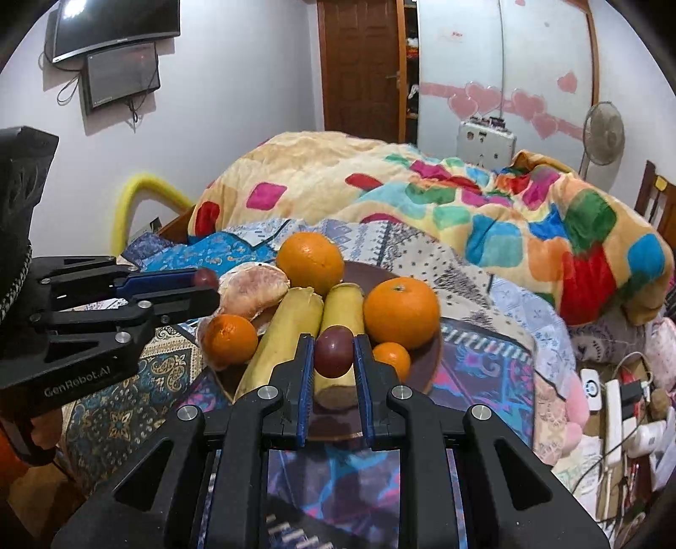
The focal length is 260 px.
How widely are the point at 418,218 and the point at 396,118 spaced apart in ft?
7.13

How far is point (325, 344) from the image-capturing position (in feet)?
0.37

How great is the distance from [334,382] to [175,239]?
28.32 inches

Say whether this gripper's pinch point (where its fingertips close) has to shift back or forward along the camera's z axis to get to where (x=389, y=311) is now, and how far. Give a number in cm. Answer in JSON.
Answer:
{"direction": "forward", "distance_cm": 6.0}

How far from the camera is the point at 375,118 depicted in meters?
2.15

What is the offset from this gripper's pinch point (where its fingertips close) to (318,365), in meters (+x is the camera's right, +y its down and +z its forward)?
(-0.006, 0.001, -0.018)

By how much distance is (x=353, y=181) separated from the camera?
1.874ft

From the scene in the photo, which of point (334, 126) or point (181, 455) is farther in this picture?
point (334, 126)

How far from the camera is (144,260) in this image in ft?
1.71

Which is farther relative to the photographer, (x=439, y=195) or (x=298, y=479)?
(x=439, y=195)

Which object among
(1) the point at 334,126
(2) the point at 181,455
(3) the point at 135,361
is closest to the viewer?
(2) the point at 181,455

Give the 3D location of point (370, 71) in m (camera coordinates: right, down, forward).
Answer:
(0.381, -1.968, 1.866)

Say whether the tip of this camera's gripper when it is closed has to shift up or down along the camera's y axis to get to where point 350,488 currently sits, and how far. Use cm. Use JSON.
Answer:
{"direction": "down", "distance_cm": 9.8}

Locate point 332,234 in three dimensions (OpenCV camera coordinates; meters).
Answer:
(0.003, -0.078, 0.440)

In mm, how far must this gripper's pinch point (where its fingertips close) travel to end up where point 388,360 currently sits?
56

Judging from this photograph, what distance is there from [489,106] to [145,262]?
2.08m

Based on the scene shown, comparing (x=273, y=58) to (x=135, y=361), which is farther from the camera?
(x=273, y=58)

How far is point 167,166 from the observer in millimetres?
1103

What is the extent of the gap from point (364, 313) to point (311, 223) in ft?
1.08

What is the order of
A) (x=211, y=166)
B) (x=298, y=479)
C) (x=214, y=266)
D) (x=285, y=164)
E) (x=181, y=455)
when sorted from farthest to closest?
(x=211, y=166), (x=285, y=164), (x=214, y=266), (x=298, y=479), (x=181, y=455)

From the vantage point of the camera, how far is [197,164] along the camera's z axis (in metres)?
1.30

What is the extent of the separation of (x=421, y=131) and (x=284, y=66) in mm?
1300

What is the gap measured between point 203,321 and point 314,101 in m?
2.83

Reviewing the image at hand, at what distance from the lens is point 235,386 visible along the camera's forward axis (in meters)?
0.17

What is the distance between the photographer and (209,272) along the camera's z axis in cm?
15.4

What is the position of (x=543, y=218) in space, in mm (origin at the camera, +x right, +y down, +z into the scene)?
(551, -160, 496)

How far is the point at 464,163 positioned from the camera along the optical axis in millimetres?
839
